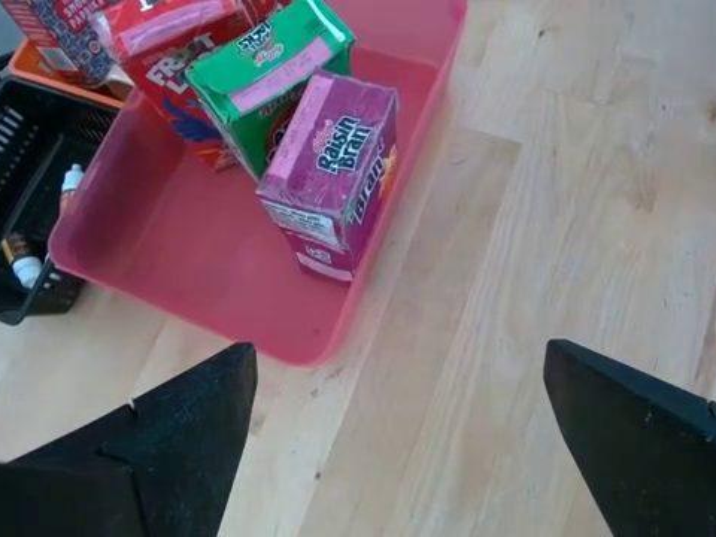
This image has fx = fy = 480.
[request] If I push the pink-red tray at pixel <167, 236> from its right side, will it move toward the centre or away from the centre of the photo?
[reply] away from the centre
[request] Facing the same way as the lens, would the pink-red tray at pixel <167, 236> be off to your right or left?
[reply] left
